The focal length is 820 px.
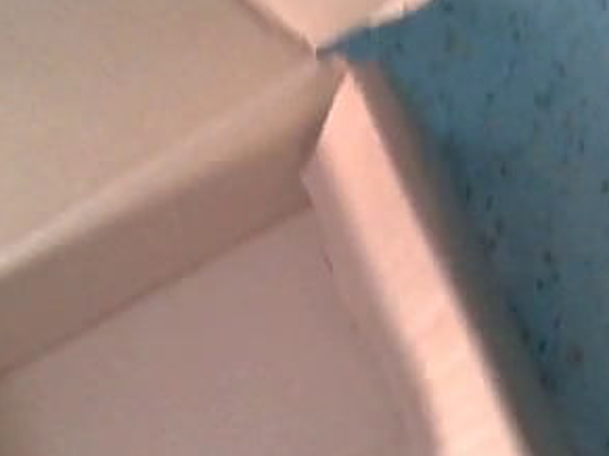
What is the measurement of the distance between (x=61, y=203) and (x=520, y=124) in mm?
91

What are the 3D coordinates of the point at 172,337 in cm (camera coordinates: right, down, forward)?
(-3.1, 2.7, 20.7)

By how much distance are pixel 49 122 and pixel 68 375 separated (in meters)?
0.101

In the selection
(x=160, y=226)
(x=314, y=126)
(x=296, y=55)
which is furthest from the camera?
(x=160, y=226)

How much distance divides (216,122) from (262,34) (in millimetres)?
24

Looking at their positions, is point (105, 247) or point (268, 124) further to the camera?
point (105, 247)

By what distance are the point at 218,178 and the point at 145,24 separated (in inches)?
1.98

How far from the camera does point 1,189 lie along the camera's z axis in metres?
0.151

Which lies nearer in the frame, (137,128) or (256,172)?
(137,128)

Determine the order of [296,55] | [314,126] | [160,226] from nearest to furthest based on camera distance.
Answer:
[296,55], [314,126], [160,226]

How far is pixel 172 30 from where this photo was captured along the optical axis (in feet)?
0.406

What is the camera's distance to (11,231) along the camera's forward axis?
16.5 cm

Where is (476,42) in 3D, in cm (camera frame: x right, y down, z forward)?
(3.7, -4.0, 17.5)

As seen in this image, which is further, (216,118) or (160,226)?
(160,226)

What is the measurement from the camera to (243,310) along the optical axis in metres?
0.199

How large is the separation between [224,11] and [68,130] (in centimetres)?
3.5

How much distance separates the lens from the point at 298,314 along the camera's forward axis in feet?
0.627

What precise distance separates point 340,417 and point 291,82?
7.9cm

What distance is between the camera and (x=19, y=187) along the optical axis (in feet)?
0.498

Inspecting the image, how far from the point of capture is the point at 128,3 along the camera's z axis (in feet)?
0.383

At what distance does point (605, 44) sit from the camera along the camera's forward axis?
6.25 inches

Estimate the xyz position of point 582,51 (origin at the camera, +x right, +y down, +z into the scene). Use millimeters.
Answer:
(56, -36, 161)

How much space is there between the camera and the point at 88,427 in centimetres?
21.5
